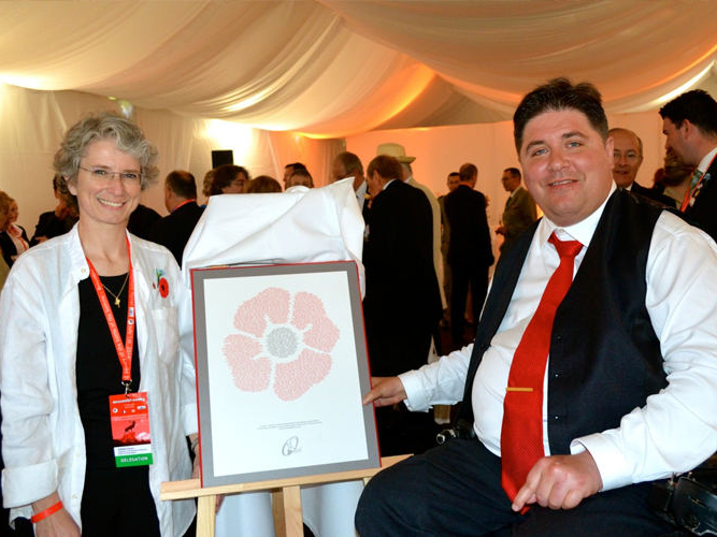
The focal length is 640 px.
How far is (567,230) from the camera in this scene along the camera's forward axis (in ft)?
5.89

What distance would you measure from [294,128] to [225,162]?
13.5ft

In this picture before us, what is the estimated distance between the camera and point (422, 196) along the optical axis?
4.25 m

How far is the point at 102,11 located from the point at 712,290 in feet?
16.0

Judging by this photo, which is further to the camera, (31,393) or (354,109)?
(354,109)

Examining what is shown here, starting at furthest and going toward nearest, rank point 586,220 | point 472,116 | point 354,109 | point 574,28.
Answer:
point 472,116, point 354,109, point 574,28, point 586,220

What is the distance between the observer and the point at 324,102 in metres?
10.2

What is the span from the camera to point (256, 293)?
75.9 inches

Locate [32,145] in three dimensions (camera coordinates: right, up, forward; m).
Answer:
(-3.55, 1.34, 6.97)

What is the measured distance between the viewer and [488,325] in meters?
1.94

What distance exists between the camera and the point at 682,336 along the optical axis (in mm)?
1444

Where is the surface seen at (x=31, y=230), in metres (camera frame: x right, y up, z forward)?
(-3.59, 0.42, 7.03)

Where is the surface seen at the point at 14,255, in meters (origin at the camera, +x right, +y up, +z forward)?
(-2.64, 0.10, 4.90)

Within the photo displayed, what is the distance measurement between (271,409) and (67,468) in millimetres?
566

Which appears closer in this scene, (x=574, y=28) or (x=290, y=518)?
(x=290, y=518)

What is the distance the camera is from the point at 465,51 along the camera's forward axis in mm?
6369

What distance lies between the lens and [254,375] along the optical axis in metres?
1.84

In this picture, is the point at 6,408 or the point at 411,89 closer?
the point at 6,408

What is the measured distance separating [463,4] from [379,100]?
20.5 feet

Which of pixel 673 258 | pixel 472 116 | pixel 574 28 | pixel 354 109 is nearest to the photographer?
pixel 673 258

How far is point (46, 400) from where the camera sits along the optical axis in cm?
170

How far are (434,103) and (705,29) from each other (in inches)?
272

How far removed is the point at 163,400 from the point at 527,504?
1.08m
